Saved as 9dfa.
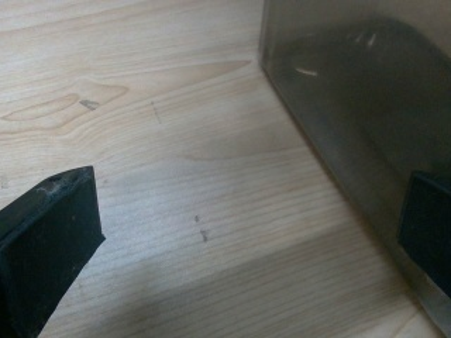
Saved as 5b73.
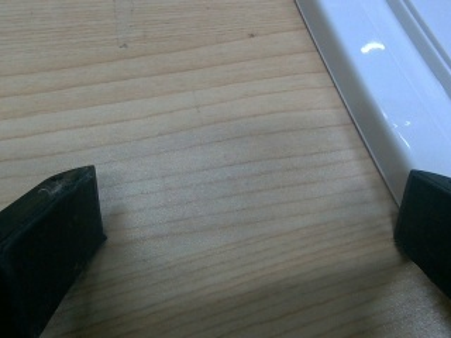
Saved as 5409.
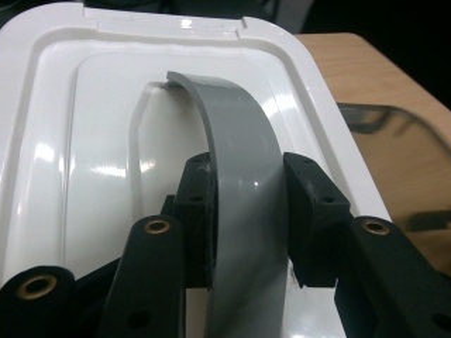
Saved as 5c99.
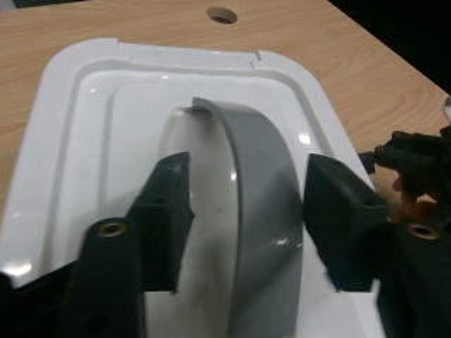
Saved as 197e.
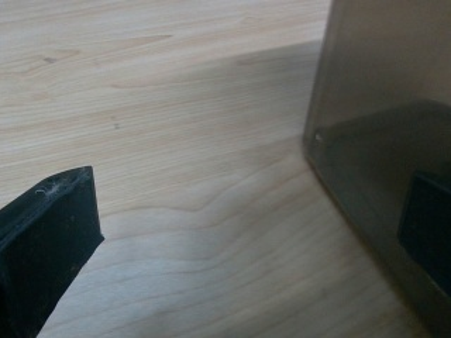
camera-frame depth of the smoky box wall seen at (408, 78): 10 cm
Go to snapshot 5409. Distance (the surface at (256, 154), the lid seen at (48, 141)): 9 cm
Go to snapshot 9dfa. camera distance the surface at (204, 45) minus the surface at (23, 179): 5 cm
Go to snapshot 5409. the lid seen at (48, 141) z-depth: 13 cm
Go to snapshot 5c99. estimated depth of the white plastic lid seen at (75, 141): 15 cm
